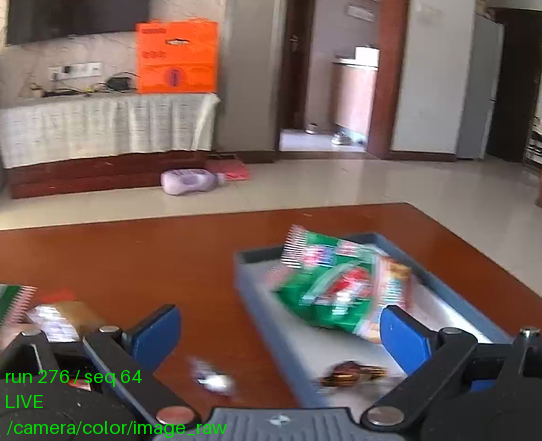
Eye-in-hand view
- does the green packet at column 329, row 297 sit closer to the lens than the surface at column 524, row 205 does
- yes
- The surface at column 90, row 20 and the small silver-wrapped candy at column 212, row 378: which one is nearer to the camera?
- the small silver-wrapped candy at column 212, row 378
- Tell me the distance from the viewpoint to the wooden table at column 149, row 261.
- 41.9cm
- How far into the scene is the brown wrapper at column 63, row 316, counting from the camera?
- 24.9cm
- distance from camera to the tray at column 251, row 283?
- 32.4cm
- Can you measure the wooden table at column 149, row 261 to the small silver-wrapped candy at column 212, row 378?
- 21.3cm
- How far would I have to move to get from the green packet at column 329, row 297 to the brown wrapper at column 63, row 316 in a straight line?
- 22.6cm
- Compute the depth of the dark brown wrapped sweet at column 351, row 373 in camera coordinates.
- 24.5cm
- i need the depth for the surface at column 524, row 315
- 34.7cm
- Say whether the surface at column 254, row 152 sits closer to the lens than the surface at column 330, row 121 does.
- yes
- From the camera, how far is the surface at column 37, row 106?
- 153.8cm
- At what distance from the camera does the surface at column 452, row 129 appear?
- 306.7cm
